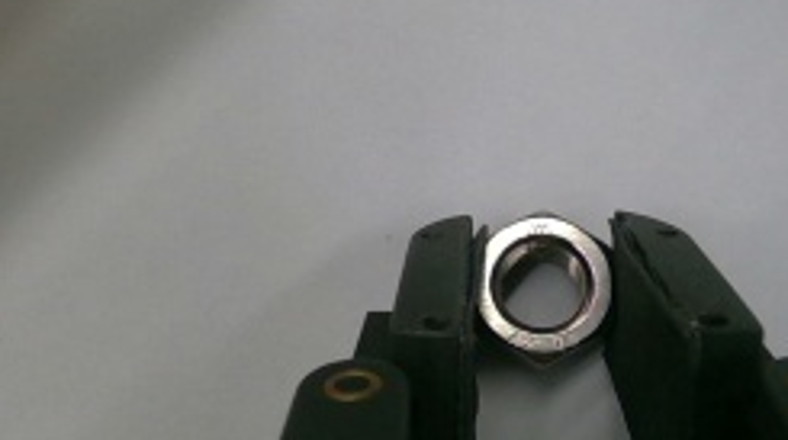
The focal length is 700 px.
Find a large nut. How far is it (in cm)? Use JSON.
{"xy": [538, 242], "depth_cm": 9.7}
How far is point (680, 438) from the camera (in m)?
0.071
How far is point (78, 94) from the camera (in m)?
0.126
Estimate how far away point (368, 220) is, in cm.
11.6
